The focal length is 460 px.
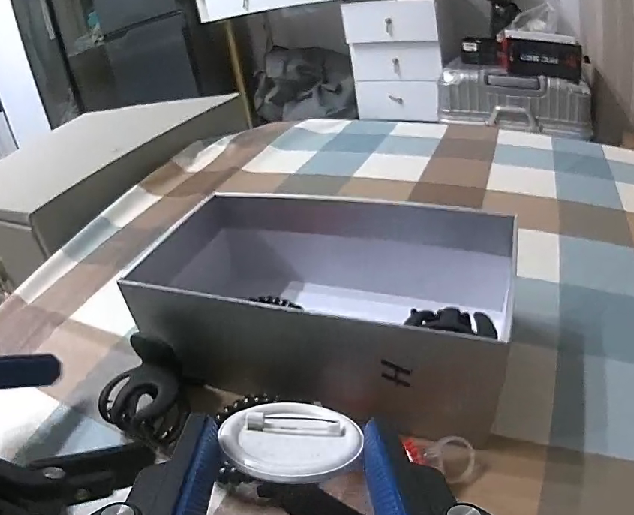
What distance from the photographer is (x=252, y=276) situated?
309 mm

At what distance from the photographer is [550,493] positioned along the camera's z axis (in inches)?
6.17

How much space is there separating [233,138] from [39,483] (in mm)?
514

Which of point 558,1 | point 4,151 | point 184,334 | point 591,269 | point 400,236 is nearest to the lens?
point 184,334

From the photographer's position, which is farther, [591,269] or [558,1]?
[558,1]

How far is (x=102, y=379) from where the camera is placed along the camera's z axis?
24.9 cm

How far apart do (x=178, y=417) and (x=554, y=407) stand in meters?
0.180

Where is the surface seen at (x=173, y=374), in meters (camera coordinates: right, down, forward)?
(-0.069, 0.056, 0.211)

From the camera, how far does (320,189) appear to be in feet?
1.401

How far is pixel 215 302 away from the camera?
19.5 centimetres

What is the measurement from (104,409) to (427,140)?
43.5 cm

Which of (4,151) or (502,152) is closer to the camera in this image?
(502,152)

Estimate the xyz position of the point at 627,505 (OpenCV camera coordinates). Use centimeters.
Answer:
(13.4, 9.9, 14.1)

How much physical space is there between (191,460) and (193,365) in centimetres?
14.8

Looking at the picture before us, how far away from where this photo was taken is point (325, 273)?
28.8 centimetres

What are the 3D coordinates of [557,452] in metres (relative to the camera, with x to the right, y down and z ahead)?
(0.108, 0.083, 0.172)

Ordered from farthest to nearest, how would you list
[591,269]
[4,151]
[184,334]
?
[4,151]
[591,269]
[184,334]

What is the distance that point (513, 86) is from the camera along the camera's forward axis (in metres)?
1.195

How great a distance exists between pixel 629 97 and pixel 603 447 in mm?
1484

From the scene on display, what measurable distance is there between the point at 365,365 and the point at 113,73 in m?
2.266

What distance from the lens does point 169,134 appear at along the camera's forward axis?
1.763 feet

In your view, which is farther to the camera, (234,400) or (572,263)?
(572,263)

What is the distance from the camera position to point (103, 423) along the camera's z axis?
220 millimetres
